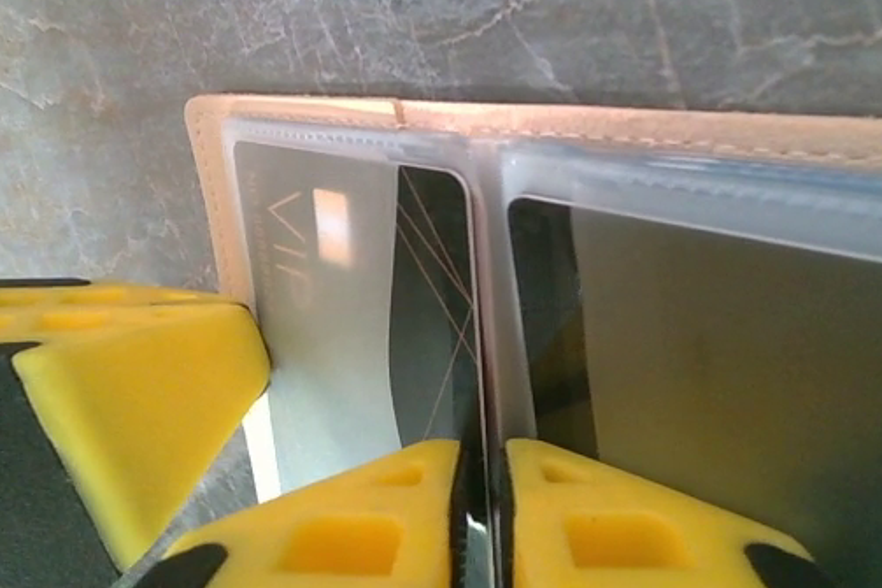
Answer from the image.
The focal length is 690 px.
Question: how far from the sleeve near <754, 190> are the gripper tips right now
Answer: Around 5.5 centimetres

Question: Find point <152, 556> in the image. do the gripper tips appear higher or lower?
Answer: Higher

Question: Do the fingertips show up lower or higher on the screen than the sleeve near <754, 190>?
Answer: Lower

